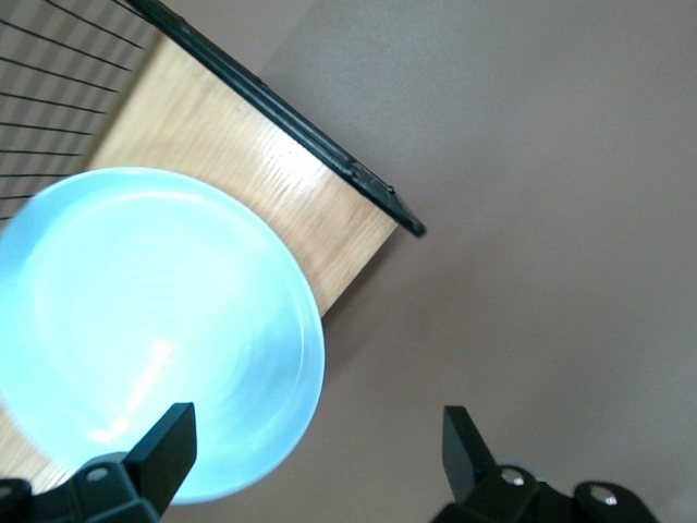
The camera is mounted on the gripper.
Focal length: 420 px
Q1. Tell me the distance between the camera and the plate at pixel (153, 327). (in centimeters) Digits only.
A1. 23.4

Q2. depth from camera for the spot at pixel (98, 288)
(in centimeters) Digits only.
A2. 23.0

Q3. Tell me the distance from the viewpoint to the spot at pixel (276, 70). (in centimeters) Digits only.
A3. 35.4

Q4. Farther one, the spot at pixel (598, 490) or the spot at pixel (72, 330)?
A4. spot at pixel (72, 330)

